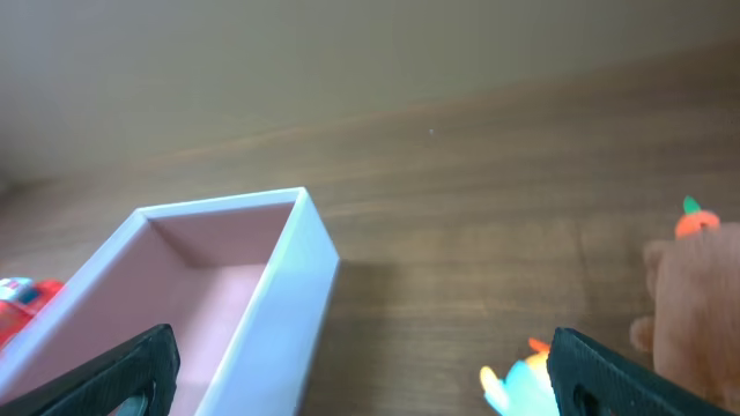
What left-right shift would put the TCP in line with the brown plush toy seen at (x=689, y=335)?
Probably 157 mm to the right.
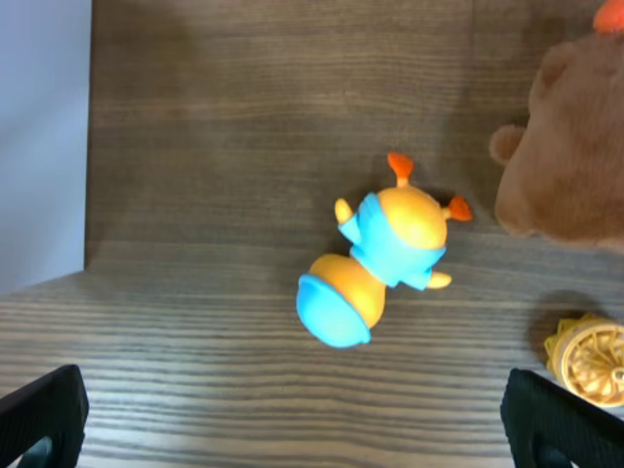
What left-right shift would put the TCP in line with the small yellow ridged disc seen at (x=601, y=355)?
Probably 174 mm to the right.
